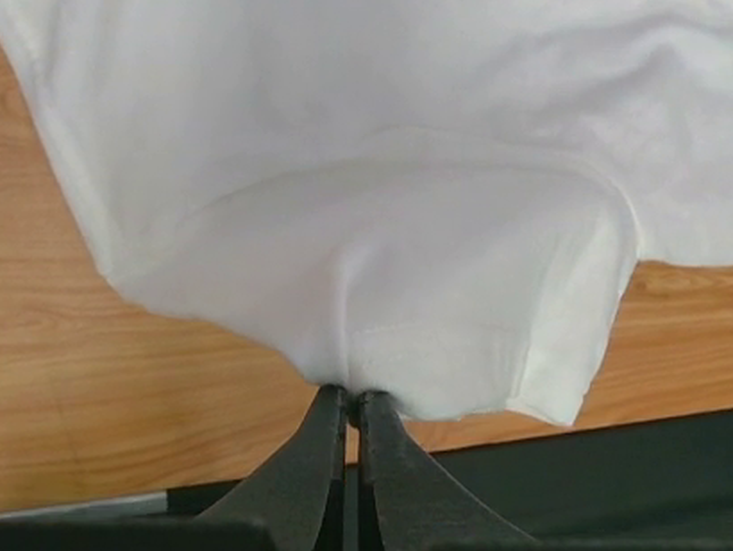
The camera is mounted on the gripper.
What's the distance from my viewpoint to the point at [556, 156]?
0.314 metres
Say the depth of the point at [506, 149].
0.308 metres
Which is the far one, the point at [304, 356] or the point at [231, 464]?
the point at [231, 464]
